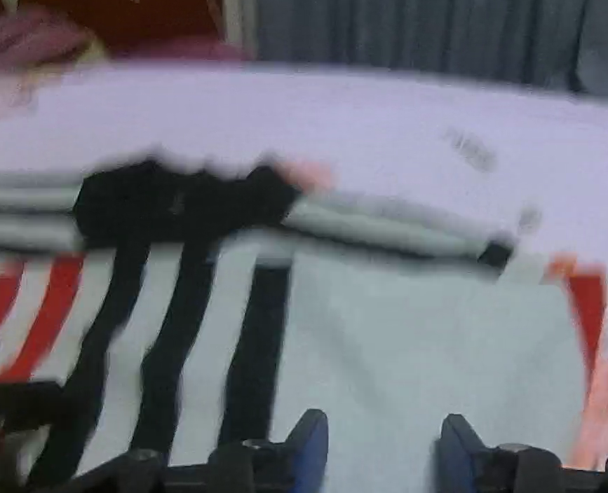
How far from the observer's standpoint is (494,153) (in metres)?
0.36

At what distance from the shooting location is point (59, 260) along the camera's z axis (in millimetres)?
284

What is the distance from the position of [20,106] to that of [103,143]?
21.3 centimetres

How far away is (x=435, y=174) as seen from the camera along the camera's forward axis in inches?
13.08

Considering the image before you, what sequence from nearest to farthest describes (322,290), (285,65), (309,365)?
(309,365) → (322,290) → (285,65)

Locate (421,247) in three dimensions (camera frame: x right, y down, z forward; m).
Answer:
(0.061, 0.000, 0.266)

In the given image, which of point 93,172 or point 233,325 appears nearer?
point 233,325

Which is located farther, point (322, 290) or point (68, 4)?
point (68, 4)

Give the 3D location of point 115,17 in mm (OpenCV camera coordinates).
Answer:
(-704, -830, 1664)

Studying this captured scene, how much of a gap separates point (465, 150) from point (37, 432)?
12.76 inches

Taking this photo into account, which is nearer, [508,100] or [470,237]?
[470,237]

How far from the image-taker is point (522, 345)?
0.659 feet

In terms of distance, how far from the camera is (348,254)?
0.27 m

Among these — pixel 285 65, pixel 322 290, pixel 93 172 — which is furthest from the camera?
pixel 285 65

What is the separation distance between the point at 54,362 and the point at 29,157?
274mm

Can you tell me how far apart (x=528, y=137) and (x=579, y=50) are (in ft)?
3.63

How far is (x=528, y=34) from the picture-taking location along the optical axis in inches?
51.09

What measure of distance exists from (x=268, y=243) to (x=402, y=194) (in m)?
0.09

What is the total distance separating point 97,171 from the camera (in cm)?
37.5

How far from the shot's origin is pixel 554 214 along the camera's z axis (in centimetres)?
29.1

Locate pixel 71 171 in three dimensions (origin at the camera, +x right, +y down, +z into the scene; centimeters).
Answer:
(-18.6, -6.2, 38.1)

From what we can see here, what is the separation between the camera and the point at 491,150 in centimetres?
36.0

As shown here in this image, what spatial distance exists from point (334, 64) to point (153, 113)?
1.18 m
